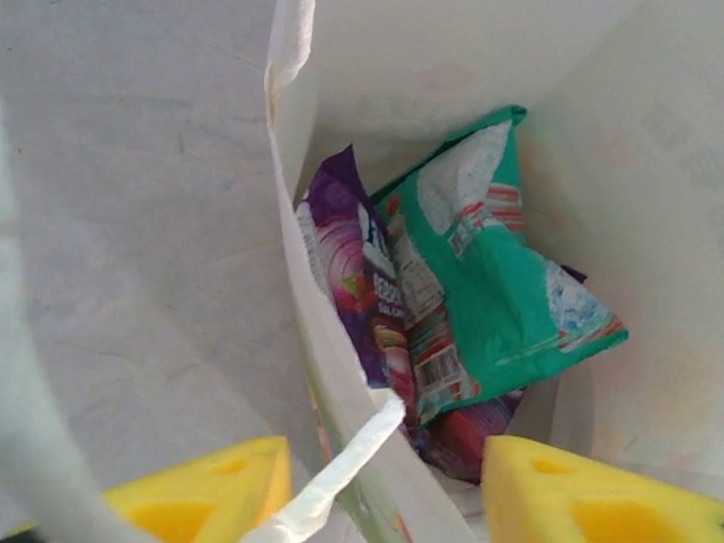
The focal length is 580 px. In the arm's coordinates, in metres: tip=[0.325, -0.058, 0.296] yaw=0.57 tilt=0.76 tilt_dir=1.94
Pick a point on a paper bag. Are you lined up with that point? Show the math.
Paper bag: pixel (675, 40)
Going straight down, the gripper lands at: (303, 431)
Gap right in the image ≈ 0.119 m
Gap up in the image ≈ 0.138 m
Image right, in the arm's axes = (cos(yaw), sin(yaw)) = (cos(0.57), sin(0.57)) = (0.842, 0.540)
Image up, in the arm's axes = (-sin(yaw), cos(yaw)) = (-0.540, 0.842)
Move = gap right × image right + gap up × image up = 0.119 × (0.842, 0.540) + 0.138 × (-0.540, 0.842) = (0.026, 0.180) m
New position = tip + move = (0.325, -0.058) + (0.026, 0.180) = (0.351, 0.122) m
Length of the move = √(0.026² + 0.180²) = 0.182 m
Lined up (within 0.02 m)? 0.182 ≥ 0.02, so no
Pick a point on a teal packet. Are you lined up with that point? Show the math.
Teal packet: pixel (499, 320)
Going straight down, the gripper lands at: (303, 431)
Gap right in the image ≈ 0.085 m
Gap up in the image ≈ 0.051 m
Image right, in the arm's axes = (cos(yaw), sin(yaw)) = (cos(0.57), sin(0.57)) = (0.842, 0.540)
Image up, in the arm's axes = (-sin(yaw), cos(yaw)) = (-0.540, 0.842)
Move = gap right × image right + gap up × image up = 0.085 × (0.842, 0.540) + 0.051 × (-0.540, 0.842) = (0.044, 0.089) m
New position = tip + move = (0.325, -0.058) + (0.044, 0.089) = (0.369, 0.031) m
Length of the move = √(0.044² + 0.089²) = 0.099 m
Lined up (within 0.02 m)? 0.099 ≥ 0.02, so no
